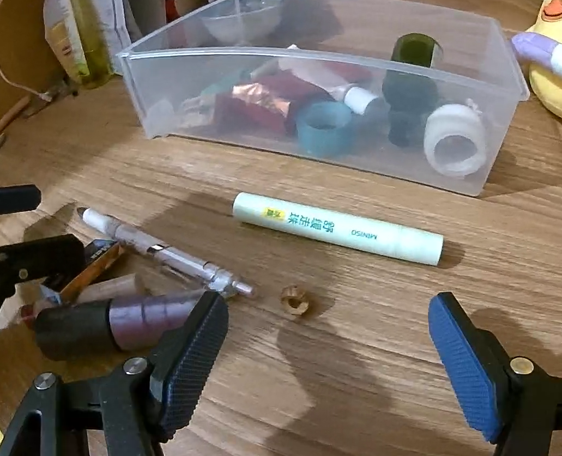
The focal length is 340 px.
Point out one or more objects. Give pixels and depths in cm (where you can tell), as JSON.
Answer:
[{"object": "clear bin", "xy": [405, 158]}, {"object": "purple tube", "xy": [125, 322], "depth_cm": 12.9}, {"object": "pale green tube", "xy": [337, 229], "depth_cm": 15.7}, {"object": "white pen", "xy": [166, 251], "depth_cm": 16.8}]

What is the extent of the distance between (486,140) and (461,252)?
0.060m

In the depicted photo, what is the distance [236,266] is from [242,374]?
2.20 inches

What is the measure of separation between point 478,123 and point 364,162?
7.3cm

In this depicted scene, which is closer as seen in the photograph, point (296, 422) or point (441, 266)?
point (296, 422)

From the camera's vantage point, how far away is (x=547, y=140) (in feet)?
0.662

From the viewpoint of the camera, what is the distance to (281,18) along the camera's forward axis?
0.288 meters

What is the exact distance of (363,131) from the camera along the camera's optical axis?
0.578 ft

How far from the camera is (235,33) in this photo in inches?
12.07

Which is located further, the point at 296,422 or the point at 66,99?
the point at 66,99

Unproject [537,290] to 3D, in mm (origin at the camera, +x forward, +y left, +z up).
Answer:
(130, -126, -33)

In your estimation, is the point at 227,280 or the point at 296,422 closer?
the point at 296,422

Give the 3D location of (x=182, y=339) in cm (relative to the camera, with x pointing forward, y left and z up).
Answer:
(8.6, 2.7, -3.0)

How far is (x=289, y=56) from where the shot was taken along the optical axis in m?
0.156

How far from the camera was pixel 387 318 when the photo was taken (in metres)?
0.138

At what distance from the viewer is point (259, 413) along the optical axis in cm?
11.9

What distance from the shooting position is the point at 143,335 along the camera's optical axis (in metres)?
0.131
